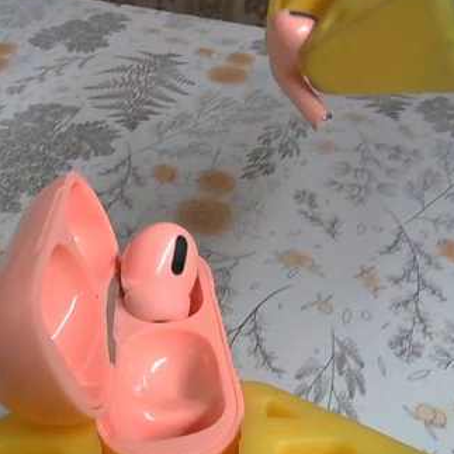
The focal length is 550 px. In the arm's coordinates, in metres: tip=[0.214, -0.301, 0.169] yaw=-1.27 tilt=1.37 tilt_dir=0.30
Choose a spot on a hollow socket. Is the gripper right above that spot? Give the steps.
Hollow socket: at (169, 373)
Going straight down, the gripper lands at: (169, 412)
Error right in the image ≈ 0.000 m
Error up in the image ≈ 0.001 m
Image right, in the arm's axes = (cos(yaw), sin(yaw)) = (cos(-1.27), sin(-1.27)) = (0.296, -0.955)
Image up, in the arm's axes = (-sin(yaw), cos(yaw)) = (0.955, 0.296)
Move = error right × image right + error up × image up = 0.000 × (0.296, -0.955) + 0.001 × (0.955, 0.296) = (0.001, 0.000) m
New position = tip + move = (0.214, -0.301) + (0.001, 0.000) = (0.215, -0.301) m
Distance to move = √(0.001² + 0.000²) = 0.001 m
Lined up (within 0.02 m)? 0.001 < 0.02, so yes
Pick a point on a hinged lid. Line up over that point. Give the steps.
Hinged lid: at (42, 316)
Going straight down, the gripper lands at: (169, 412)
Error right in the image ≈ -0.015 m
Error up in the image ≈ -0.008 m (measured parallel to the ground, though from here the point appears above the landing spot)
Image right, in the arm's axes = (cos(yaw), sin(yaw)) = (cos(-1.27), sin(-1.27)) = (0.296, -0.955)
Image up, in the arm's axes = (-sin(yaw), cos(yaw)) = (0.955, 0.296)
Move = error right × image right + error up × image up = -0.015 × (0.296, -0.955) + (-0.008) × (0.955, 0.296) = (-0.012, 0.012) m
New position = tip + move = (0.214, -0.301) + (-0.012, 0.012) = (0.202, -0.289) m
Distance to move = √((-0.012)² + 0.012²) = 0.017 m
Lined up already (within 0.02 m)? 0.017 < 0.02, so yes
